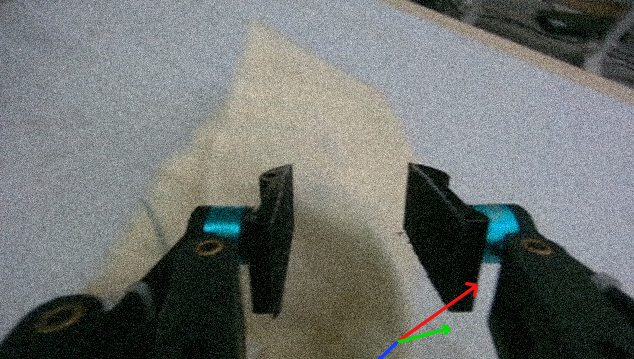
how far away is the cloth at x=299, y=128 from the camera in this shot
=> 9.3 inches from the camera.
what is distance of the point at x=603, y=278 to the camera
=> It's roughly 2.4 inches from the lens.
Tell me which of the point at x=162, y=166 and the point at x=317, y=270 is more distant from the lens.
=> the point at x=162, y=166
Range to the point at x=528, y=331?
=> 2.4 inches from the camera.
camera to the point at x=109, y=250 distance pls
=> It's roughly 6.7 inches from the lens.
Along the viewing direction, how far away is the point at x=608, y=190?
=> The depth is 8.8 inches.
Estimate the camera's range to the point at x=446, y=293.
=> The camera is 3.2 inches from the point at x=446, y=293.
